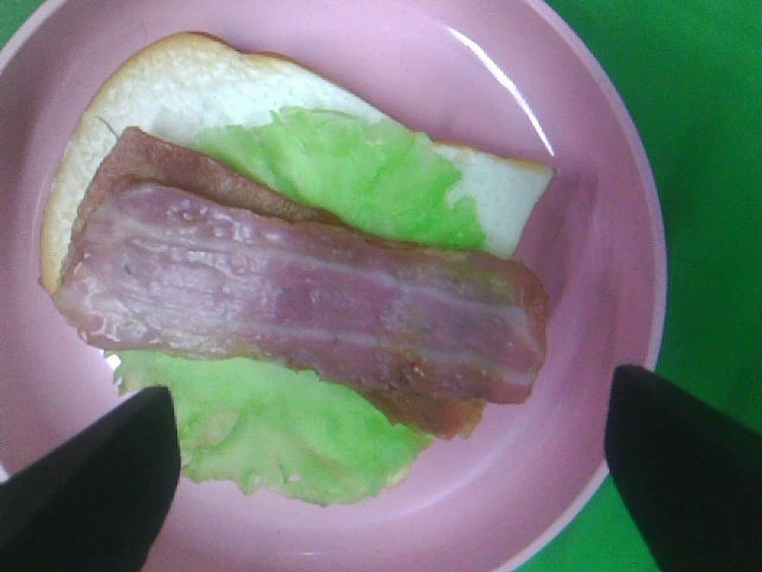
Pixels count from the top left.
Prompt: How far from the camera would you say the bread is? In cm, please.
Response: 17.4 cm, roughly.

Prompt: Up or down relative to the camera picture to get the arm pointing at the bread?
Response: Up from the camera's view.

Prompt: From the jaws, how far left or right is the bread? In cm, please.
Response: It's 5.4 cm left.

